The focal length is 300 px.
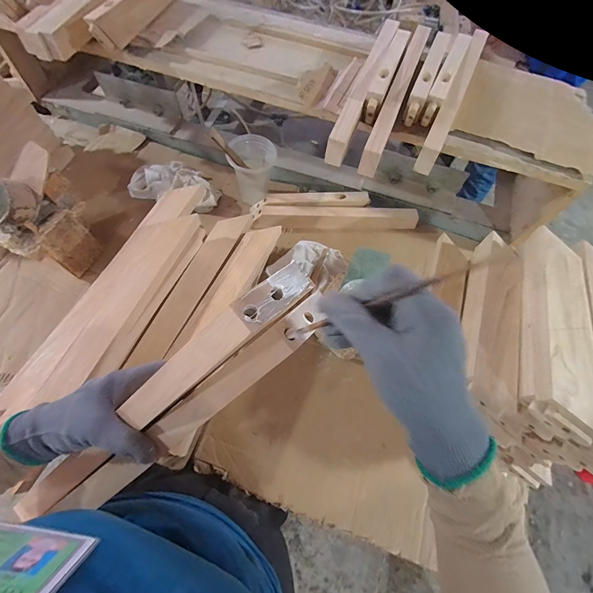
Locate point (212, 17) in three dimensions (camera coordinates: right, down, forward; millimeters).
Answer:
(-215, -712, 778)

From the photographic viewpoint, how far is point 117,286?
492 millimetres

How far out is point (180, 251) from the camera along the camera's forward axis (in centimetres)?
55.0

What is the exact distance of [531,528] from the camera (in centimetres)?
121.3

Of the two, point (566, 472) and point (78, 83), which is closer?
point (78, 83)

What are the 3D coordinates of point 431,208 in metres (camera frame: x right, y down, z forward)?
(0.358, -0.234, 0.811)

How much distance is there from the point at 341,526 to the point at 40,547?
1.588 ft

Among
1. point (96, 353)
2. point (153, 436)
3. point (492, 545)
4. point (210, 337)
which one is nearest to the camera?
point (492, 545)

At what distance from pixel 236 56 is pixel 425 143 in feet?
1.70

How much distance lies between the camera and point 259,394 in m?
0.62

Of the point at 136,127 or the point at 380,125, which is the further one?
the point at 136,127

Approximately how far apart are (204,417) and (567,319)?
0.49 m

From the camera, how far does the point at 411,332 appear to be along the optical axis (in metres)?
0.18

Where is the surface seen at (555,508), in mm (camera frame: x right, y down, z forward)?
(1111, 911, 1309)

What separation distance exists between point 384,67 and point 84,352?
2.353 ft

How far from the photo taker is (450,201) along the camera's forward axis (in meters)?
0.82

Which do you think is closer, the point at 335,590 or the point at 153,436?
the point at 153,436

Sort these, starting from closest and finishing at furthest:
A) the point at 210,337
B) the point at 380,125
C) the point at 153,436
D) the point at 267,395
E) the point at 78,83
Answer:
the point at 210,337
the point at 153,436
the point at 380,125
the point at 267,395
the point at 78,83

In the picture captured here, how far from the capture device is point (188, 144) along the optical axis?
913mm

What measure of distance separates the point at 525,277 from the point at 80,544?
0.63 m

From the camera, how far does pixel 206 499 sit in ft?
1.34

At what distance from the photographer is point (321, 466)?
573mm

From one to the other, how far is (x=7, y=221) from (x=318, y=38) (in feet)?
2.63
